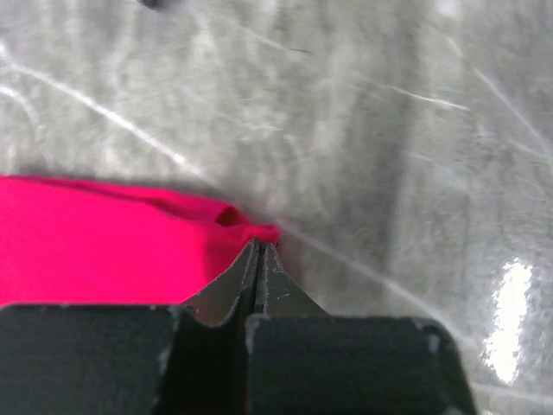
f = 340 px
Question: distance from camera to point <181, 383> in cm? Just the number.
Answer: 3.9

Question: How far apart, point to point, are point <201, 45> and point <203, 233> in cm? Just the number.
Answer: 9.9

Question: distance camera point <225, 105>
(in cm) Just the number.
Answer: 17.4

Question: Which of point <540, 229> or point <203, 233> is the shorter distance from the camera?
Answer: point <540, 229>

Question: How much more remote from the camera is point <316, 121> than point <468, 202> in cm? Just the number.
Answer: 2.2

